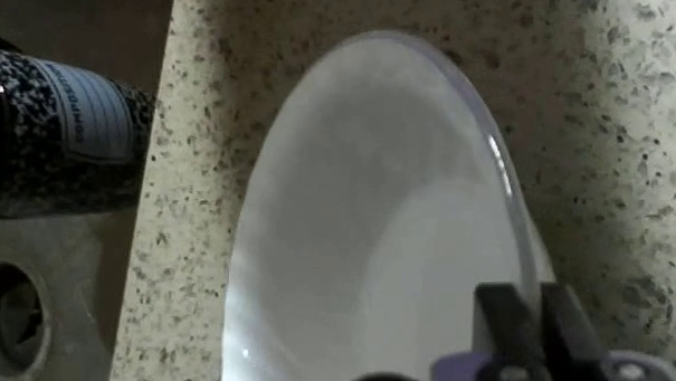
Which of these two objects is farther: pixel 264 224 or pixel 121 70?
pixel 121 70

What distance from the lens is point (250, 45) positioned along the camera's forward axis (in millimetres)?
324

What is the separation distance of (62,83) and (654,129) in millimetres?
295

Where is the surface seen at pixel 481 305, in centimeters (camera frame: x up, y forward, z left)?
(-2.2, 15.5, -2.8)

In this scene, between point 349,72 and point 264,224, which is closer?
point 349,72

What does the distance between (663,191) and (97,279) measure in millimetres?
420

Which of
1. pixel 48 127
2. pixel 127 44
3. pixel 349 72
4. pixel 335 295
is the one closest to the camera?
pixel 349 72

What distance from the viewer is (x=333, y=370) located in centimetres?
24.7

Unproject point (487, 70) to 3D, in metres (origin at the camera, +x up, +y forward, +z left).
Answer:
(0.040, 0.278, -0.051)

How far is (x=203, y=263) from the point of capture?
1.087ft

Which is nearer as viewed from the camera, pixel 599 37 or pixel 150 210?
pixel 599 37

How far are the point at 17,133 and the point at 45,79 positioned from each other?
1.50 inches

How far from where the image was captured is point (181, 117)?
1.114 ft

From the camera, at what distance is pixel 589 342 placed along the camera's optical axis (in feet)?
0.458

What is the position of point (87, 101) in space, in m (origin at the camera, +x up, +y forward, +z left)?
(0.045, 0.432, 0.128)

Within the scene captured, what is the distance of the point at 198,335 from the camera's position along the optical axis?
332 millimetres

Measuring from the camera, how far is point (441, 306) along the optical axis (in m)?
0.214

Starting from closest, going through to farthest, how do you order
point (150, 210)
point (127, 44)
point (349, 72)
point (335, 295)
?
point (349, 72)
point (335, 295)
point (150, 210)
point (127, 44)

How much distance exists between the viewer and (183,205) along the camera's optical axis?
1.107ft

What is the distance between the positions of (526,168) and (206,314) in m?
0.143

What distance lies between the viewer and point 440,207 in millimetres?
214

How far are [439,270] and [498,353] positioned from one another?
8.1 centimetres

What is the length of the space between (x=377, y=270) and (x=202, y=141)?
0.125 m
